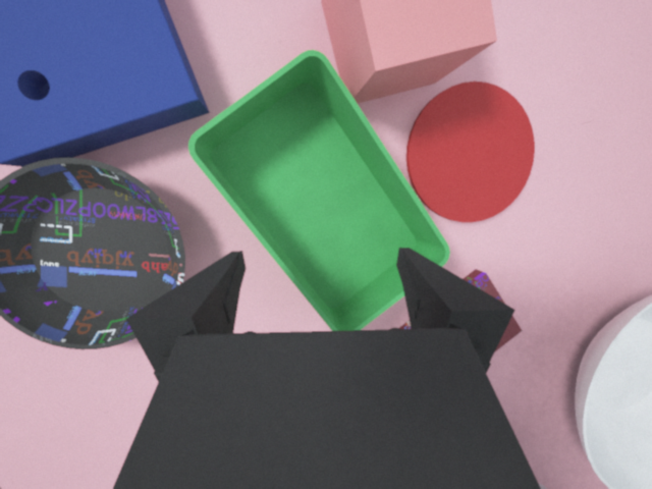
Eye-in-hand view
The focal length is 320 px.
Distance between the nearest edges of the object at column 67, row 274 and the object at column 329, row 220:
2.8 centimetres
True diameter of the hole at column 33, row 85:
1.3 centimetres
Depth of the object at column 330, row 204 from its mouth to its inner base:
3.9 centimetres
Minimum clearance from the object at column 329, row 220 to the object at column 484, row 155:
1.5 centimetres
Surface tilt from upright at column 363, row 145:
0 degrees
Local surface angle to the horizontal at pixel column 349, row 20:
90 degrees
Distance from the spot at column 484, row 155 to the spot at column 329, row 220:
11.1 centimetres
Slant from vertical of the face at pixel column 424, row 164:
90 degrees
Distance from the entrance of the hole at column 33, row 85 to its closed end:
1.5 centimetres
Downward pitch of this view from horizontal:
77 degrees
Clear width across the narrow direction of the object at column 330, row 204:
7.4 centimetres
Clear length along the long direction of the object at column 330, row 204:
12.5 centimetres
